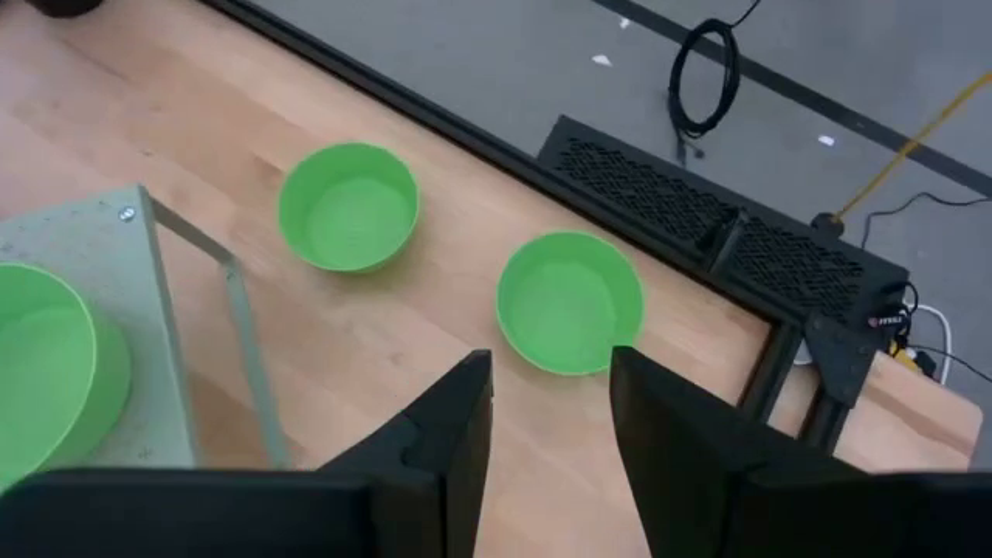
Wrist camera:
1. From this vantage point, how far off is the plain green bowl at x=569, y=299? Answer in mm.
442
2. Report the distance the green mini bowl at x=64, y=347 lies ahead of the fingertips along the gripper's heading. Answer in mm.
156
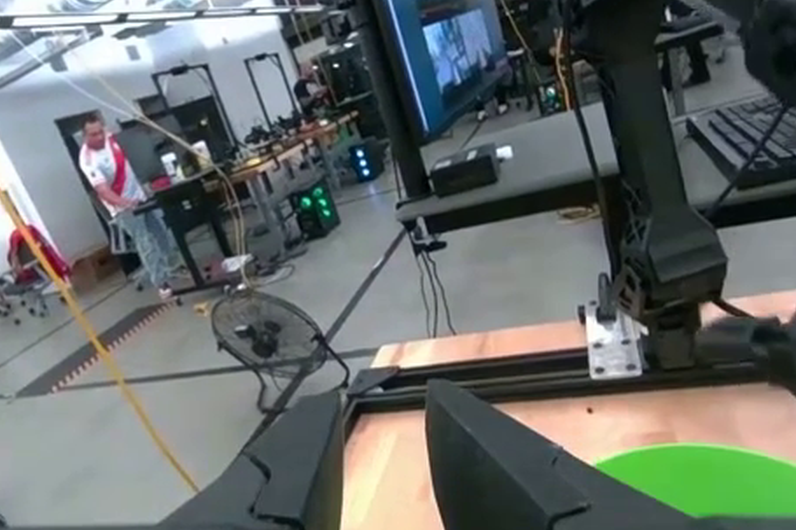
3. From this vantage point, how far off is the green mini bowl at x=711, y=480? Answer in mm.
246
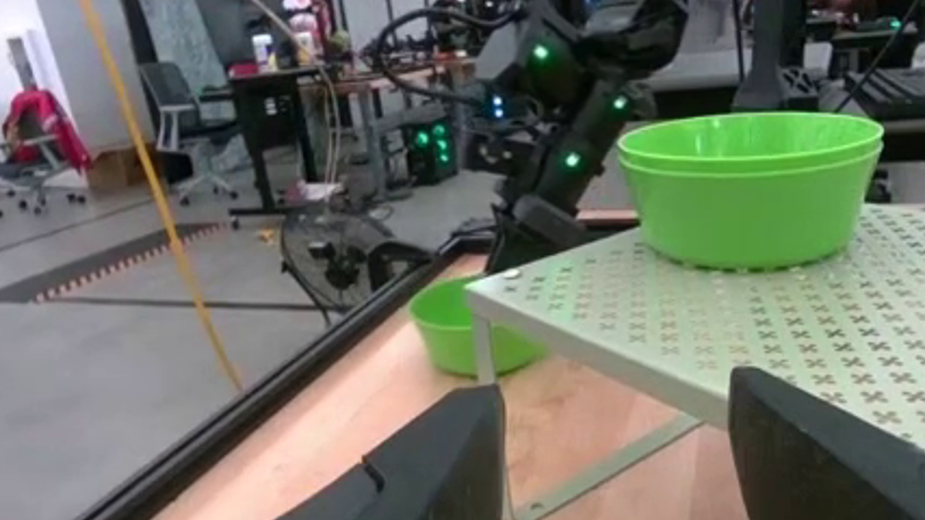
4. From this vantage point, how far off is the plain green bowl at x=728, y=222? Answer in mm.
289
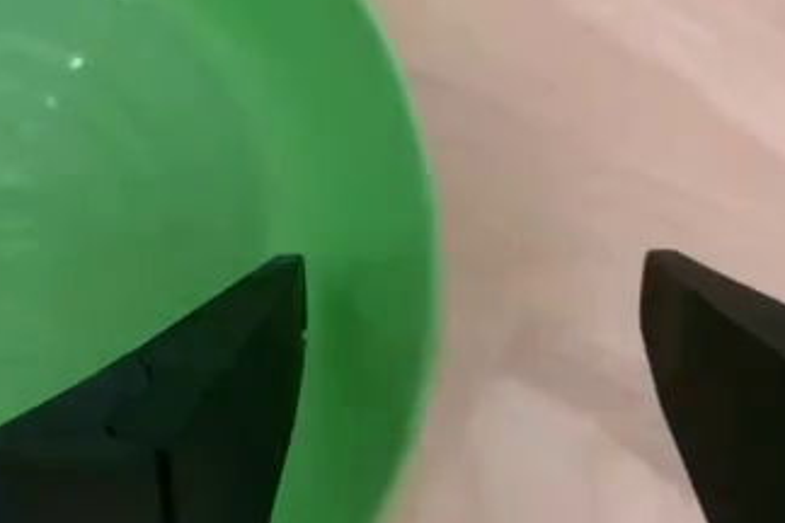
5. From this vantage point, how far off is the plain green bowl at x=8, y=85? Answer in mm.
120
